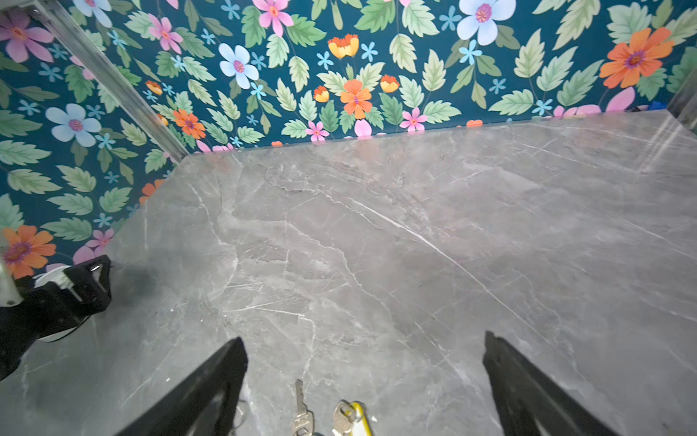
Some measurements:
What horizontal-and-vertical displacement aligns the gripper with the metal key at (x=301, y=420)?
left: 6.9 centimeters, then down: 22.6 centimeters

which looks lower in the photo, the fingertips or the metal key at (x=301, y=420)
the metal key at (x=301, y=420)

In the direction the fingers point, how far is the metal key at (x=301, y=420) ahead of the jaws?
8.1 centimeters

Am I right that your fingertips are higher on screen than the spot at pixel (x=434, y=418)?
yes

